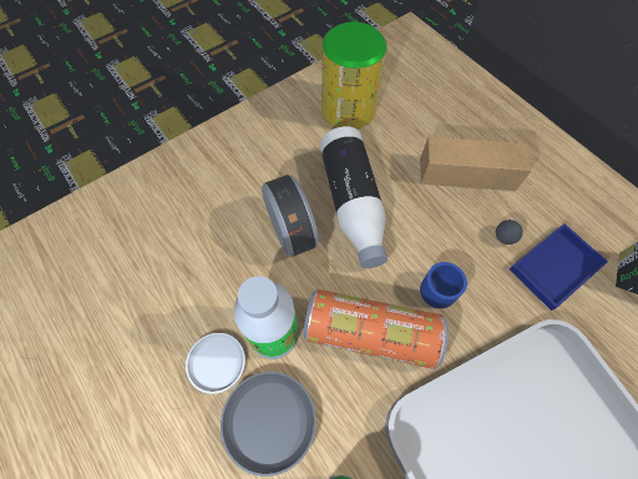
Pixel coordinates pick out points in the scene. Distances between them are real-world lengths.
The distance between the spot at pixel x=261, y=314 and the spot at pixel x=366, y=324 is 11.7 cm.
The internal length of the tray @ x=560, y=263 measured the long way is 8.2 cm.
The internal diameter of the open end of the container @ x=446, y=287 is 3.4 cm.
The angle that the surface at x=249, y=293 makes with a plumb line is 90 deg.
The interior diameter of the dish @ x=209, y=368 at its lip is 5.5 cm.
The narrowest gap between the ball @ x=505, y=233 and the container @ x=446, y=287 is 7.3 cm.
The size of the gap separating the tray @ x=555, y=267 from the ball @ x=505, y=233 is 1.6 cm.
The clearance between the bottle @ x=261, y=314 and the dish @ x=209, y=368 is 0.9 cm.
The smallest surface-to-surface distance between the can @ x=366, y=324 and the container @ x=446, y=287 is 1.6 cm.
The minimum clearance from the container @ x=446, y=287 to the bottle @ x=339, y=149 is 4.3 cm.
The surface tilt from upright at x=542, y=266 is 90 deg.
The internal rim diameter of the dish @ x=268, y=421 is 8.4 cm.
